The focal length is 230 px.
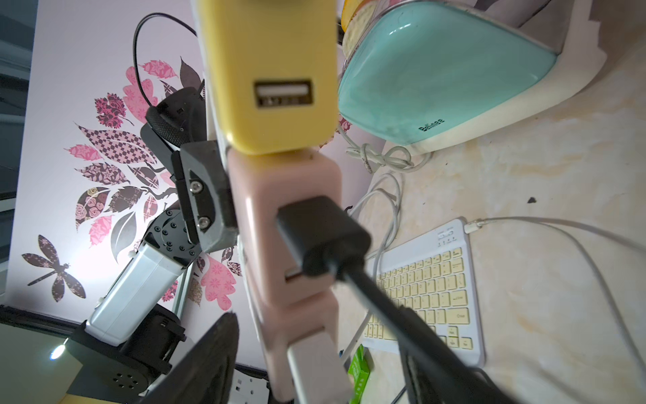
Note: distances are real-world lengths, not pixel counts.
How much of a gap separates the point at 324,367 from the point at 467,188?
30.6 cm

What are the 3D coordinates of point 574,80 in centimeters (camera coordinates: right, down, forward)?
(22.3, -9.0, 19.3)

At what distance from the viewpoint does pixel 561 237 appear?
0.187m

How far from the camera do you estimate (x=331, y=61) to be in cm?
5.5

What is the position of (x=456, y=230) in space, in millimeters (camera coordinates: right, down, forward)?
(183, 44, 291)

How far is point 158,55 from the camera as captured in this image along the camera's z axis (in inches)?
23.37

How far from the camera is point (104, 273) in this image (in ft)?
2.248

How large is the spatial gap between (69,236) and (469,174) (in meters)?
0.997

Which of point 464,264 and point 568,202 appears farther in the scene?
point 464,264

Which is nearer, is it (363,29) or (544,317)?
(544,317)

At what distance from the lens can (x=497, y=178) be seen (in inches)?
10.27

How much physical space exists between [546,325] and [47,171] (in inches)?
40.60

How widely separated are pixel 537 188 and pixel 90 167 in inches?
36.91

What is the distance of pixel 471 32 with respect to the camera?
0.192 m

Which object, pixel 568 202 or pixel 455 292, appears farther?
pixel 455 292

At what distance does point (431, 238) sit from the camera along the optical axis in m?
0.331

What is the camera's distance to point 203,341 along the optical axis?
0.075 meters

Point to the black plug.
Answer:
[322,234]
